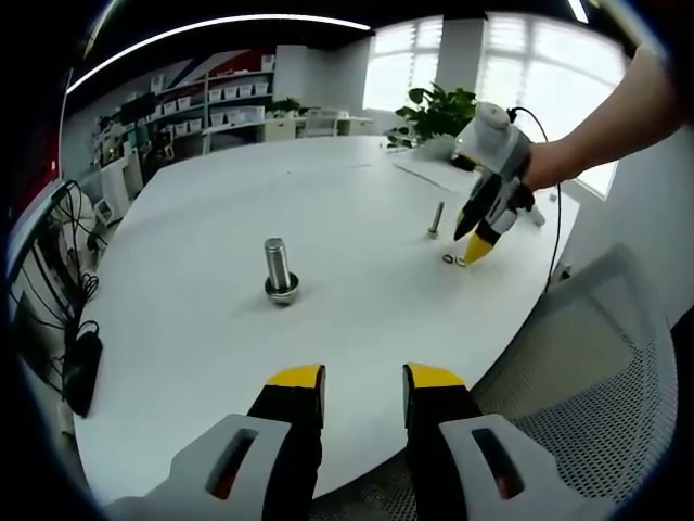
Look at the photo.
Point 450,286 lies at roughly 0.274 metres from the camera.
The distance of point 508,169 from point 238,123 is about 3.363 metres.
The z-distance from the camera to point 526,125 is 1.826 metres.
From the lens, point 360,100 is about 4.046 metres away.
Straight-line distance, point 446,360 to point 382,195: 0.370 metres.
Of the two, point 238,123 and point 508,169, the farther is point 238,123.
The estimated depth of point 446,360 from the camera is 0.192 metres.
